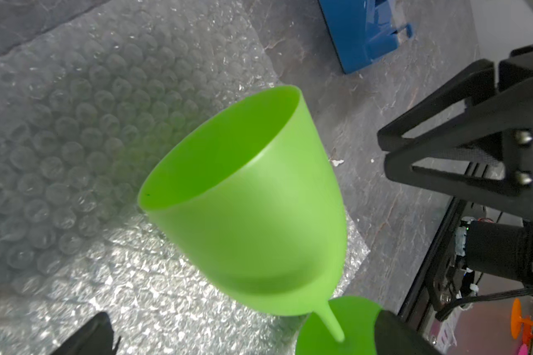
Report the bubble wrap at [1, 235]'s offset above or below the gripper's aim line in the gripper frame. (in meters) A rough figure will do. Return JSON. Use signs: + is up.
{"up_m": 0.01}
Left or right: where is the bubble wrap relative to the jaws? Return JSON.
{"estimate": "left"}
